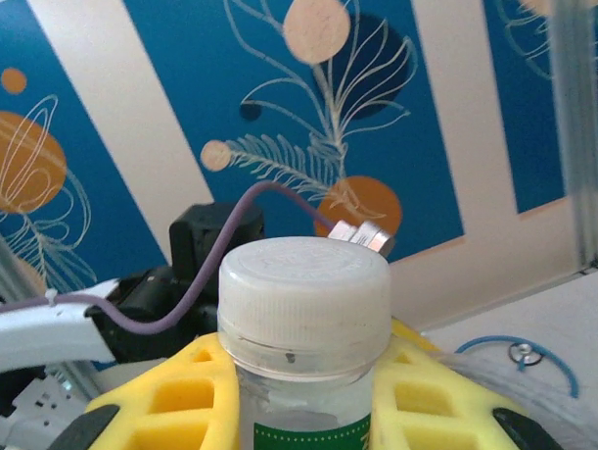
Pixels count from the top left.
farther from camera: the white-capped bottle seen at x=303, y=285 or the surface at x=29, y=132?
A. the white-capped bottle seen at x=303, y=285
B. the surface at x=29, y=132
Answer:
B
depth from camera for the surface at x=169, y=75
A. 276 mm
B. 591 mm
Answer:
B
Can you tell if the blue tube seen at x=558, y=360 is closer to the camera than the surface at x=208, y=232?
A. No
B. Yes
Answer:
A
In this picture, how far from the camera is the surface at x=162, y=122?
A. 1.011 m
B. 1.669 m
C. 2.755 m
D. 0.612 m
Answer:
D
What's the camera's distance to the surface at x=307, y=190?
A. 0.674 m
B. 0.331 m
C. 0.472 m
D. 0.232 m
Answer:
A
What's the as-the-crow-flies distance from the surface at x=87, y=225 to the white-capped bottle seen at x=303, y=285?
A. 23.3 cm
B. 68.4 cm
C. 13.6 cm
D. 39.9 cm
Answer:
B
